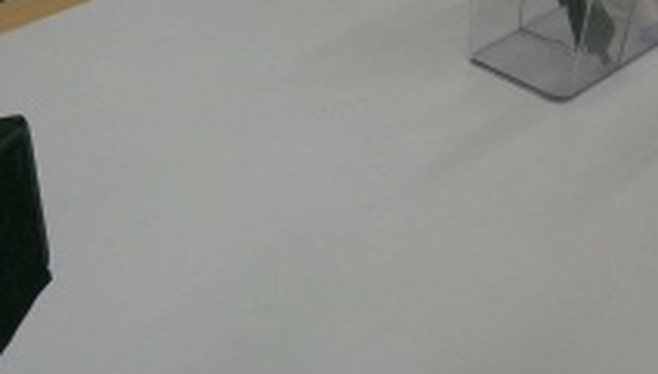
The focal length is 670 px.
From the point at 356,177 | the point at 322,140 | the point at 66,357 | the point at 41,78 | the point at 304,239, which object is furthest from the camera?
the point at 41,78

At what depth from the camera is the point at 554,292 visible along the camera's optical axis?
0.228m

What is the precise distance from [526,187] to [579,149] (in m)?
0.034

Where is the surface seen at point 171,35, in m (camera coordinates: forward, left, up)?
(0.387, 0.092, 0.088)

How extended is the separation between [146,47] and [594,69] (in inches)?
9.35

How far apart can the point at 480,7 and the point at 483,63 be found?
0.029m

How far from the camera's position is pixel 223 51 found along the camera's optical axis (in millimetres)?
370

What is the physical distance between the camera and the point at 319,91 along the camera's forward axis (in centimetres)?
33.2

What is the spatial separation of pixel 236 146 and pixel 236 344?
108 millimetres

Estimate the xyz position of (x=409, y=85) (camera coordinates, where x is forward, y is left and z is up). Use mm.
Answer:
(329, -39, 50)

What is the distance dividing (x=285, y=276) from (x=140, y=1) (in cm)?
26.3

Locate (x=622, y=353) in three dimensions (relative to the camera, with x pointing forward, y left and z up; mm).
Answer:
(209, -90, -51)

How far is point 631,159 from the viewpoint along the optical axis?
0.909 ft

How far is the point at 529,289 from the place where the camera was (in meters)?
0.230

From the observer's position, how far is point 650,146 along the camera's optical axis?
0.282 metres

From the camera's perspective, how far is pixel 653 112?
0.300 m

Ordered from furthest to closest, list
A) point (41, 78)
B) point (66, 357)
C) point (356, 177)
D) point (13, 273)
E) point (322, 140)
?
1. point (41, 78)
2. point (322, 140)
3. point (356, 177)
4. point (66, 357)
5. point (13, 273)

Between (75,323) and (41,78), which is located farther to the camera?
(41,78)

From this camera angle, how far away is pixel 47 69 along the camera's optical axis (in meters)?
0.369

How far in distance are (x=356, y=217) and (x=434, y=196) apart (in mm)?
32

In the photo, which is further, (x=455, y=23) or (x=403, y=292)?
(x=455, y=23)

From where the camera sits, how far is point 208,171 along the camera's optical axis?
0.290m

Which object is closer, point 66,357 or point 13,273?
point 13,273
